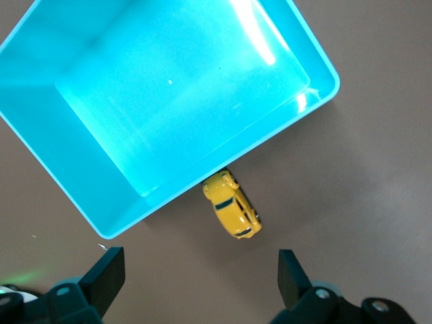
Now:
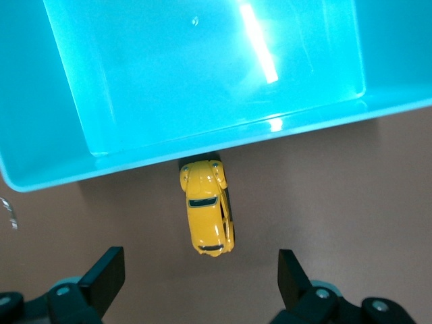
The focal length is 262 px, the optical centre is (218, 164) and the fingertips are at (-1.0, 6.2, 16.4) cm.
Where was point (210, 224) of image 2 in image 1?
[235, 217]
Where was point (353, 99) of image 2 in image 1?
[303, 90]
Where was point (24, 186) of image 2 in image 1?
[111, 234]
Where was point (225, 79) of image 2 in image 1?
[207, 112]
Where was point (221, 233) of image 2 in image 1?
[245, 220]
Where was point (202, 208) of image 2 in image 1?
[225, 208]
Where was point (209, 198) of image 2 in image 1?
[227, 199]
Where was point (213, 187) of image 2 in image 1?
[227, 191]
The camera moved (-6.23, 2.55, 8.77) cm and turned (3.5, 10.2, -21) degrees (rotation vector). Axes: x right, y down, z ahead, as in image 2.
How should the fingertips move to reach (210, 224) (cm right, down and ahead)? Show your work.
Same point in image 1: (235, 217)
Lens distortion: small
With the camera's turn undone = (235, 217) rotated by (-3.5, -10.2, 21) degrees = (165, 228)
Parallax in x = 165 - 210 = -45 px
Pixels from centre = 165 - 218 = -53 px
Depth = (focal length * move right - pixels from centre * move ahead) / parallax = (262 * (-6.23) - (-53) * 8.77) / (-45) = (-1632.26 - (-464.81)) / (-45) = -1167.45 / (-45) = 25.9 cm
Right of the camera = (x - centre x) * depth / focal length = (210 - 218) * 25.9 / 262 = -0.8 cm
Down from the camera = (y - centre y) * depth / focal length = (224 - 164) * 25.9 / 262 = 5.9 cm
From the fingertips = (right, down, depth) - fingertips = (-0.8, 5.9, 25.9) - (-1.0, 6.2, 16.4) = (0.2, -0.3, 9.5) cm
Would closing now pinch that exact spot? no
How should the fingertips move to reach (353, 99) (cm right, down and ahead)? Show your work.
Same point in image 1: (303, 90)
Lens distortion: small
With the camera's turn undone = (303, 90) rotated by (-3.5, -10.2, 21) degrees = (271, 135)
Parallax in x = 271 - 353 = -82 px
Pixels from centre = 271 - 218 = 53 px
Depth = (focal length * move right - pixels from centre * move ahead) / parallax = (262 * (-6.23) - 53 * 8.77) / (-82) = (-1632.26 - 464.81) / (-82) = -2097.07 / (-82) = 25.6 cm
Right of the camera = (x - centre x) * depth / focal length = (353 - 218) * 25.6 / 262 = 13.2 cm
Down from the camera = (y - centre y) * depth / focal length = (99 - 164) * 25.6 / 262 = -6.4 cm
From the fingertips = (right, down, depth) - fingertips = (13.2, -6.4, 25.6) - (-1.0, 6.2, 16.4) = (14.2, -12.6, 9.2) cm
Would closing now pinch that exact spot? no
